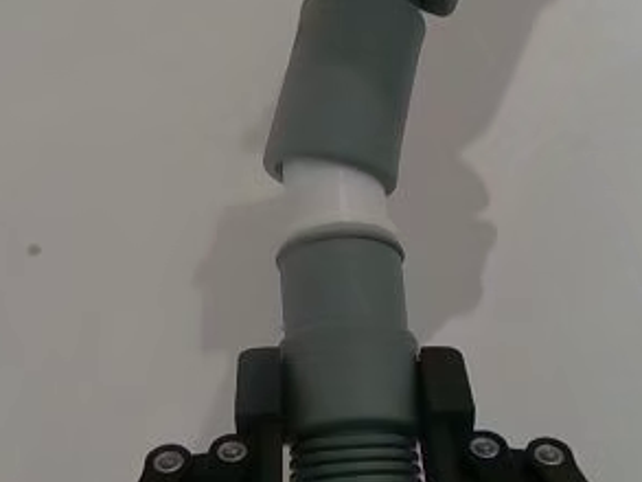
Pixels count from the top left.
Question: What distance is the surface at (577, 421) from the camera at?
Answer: Looks like 25.2 centimeters.

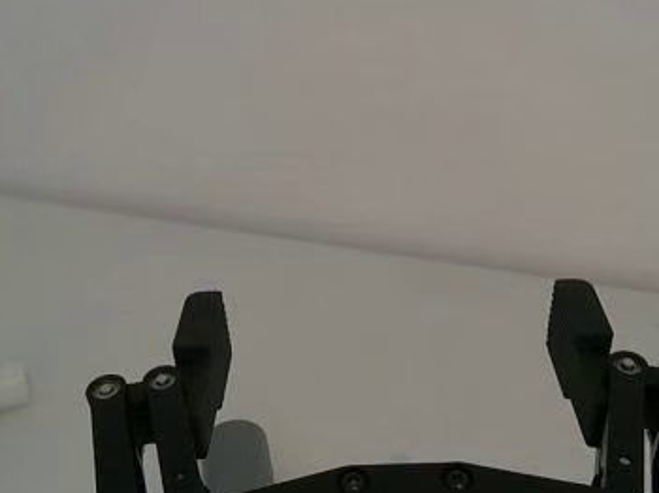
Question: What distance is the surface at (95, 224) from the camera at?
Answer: Looks like 44.6 centimeters.

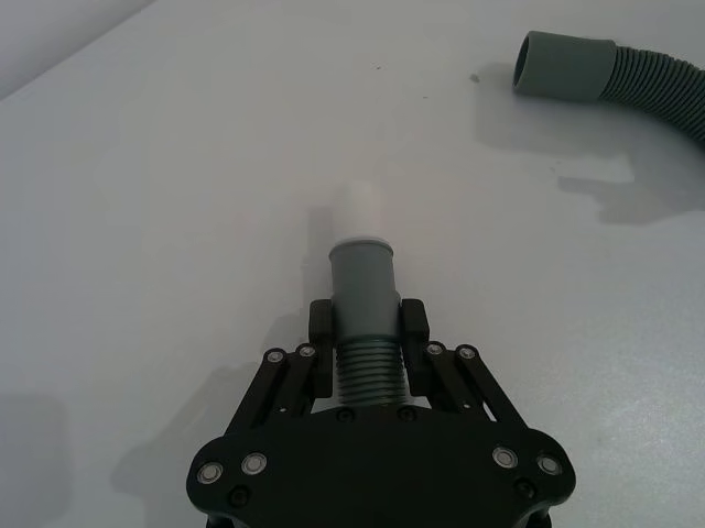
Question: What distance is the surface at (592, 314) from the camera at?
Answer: Looks like 18.1 centimeters.

